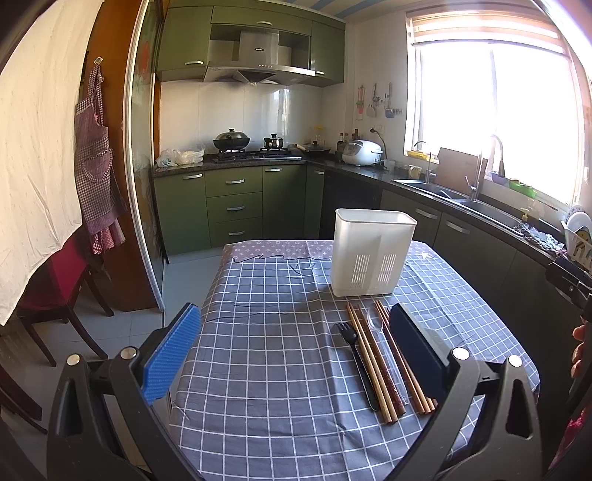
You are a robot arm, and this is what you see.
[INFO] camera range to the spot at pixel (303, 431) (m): 0.19
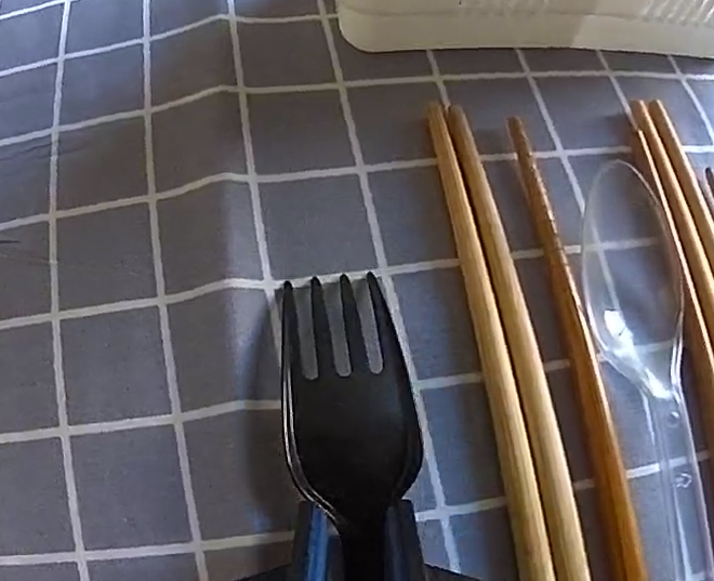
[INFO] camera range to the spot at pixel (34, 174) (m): 0.16
